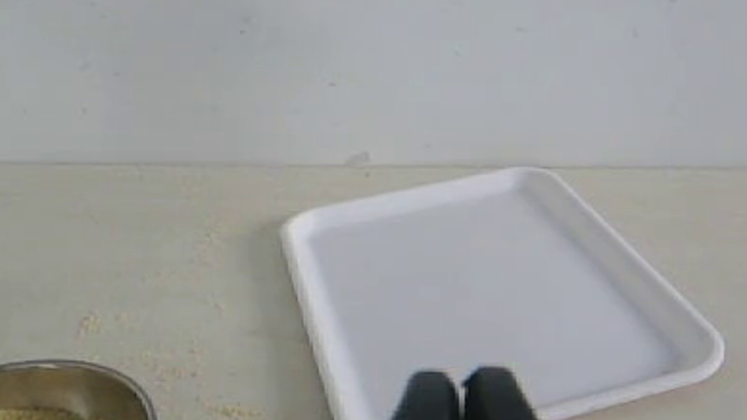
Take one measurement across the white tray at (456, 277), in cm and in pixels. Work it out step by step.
Actual size: about 19.6 cm
Opposite edges: (311, 340), (653, 269)
Apparent size = sqrt((653 - 311)^2 + (340 - 269)^2) = 349 px
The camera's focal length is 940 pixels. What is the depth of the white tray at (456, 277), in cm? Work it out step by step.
Distance = focal length * actual size / apparent size = 940 * 19.6 / 349 = 52.8 cm
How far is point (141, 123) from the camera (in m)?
0.736
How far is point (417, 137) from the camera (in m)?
0.707
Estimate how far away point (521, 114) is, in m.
0.684
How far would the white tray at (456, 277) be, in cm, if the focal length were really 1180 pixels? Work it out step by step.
Distance = focal length * actual size / apparent size = 1180 * 19.6 / 349 = 66.3 cm
